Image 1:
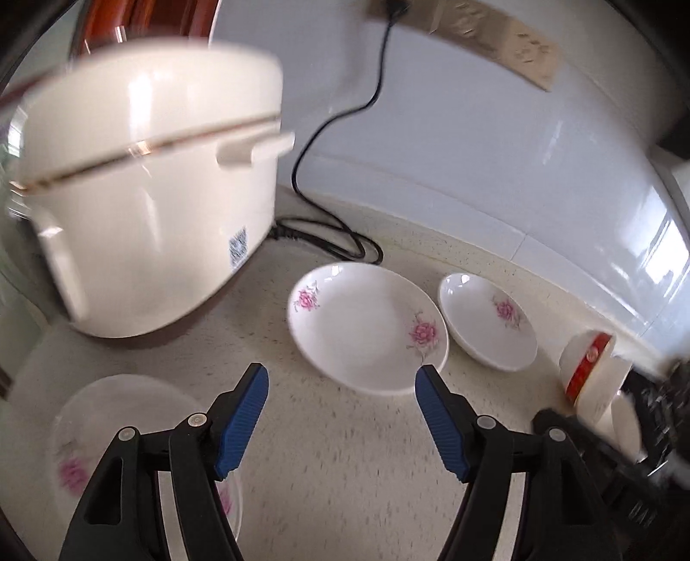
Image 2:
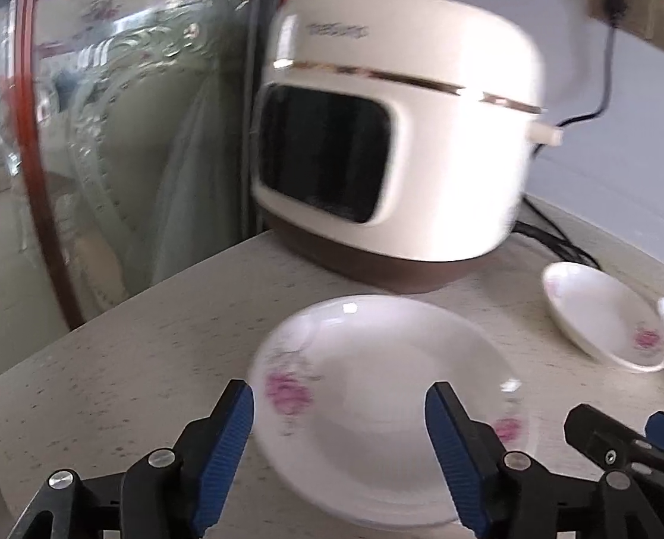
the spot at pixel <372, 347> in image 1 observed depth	242 millimeters.
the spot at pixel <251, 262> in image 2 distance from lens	304 millimeters.
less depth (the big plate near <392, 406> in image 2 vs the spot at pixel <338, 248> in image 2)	The big plate near <392, 406> in image 2.
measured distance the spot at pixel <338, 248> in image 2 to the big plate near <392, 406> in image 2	117 millimeters.
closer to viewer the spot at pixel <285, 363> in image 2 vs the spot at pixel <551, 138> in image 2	The spot at pixel <285, 363> in image 2.
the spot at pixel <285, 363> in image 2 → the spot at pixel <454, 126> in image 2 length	168 millimeters.
